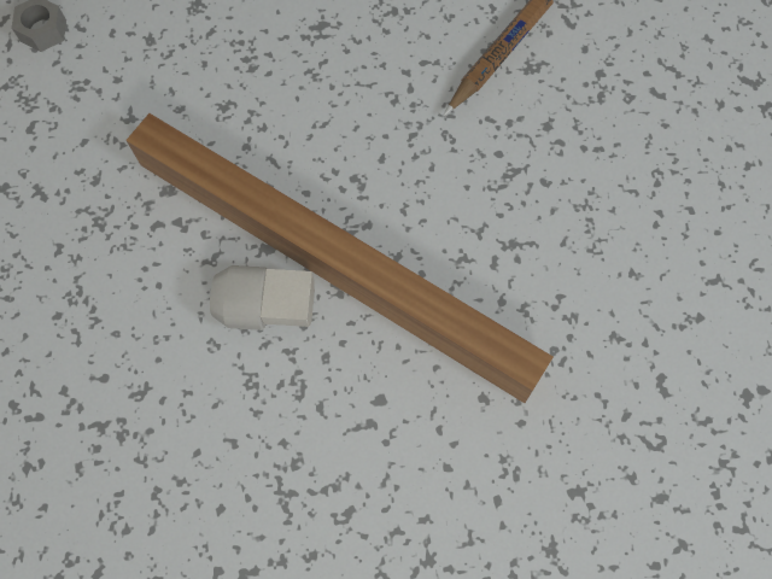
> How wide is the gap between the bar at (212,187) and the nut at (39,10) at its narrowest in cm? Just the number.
6.9
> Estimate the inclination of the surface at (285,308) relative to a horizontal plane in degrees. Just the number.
0
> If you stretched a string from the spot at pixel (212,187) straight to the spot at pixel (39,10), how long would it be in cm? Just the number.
12.9
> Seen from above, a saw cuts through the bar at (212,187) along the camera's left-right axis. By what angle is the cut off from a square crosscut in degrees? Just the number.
54
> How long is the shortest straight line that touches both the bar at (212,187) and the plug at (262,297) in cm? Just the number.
0.4
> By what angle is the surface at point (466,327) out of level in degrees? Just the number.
0
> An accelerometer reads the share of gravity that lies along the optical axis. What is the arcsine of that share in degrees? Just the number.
70
